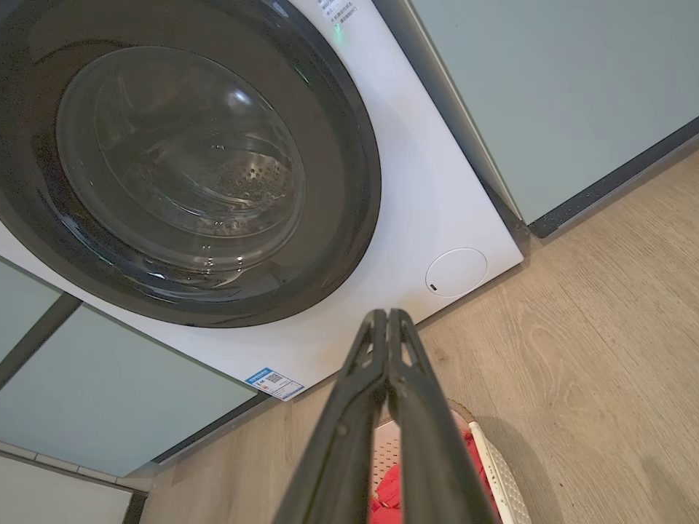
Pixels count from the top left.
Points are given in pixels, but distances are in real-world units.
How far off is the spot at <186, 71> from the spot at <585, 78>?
512 mm
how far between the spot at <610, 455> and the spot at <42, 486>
1255 mm
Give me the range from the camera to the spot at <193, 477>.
946 mm
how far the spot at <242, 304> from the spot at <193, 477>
643 mm
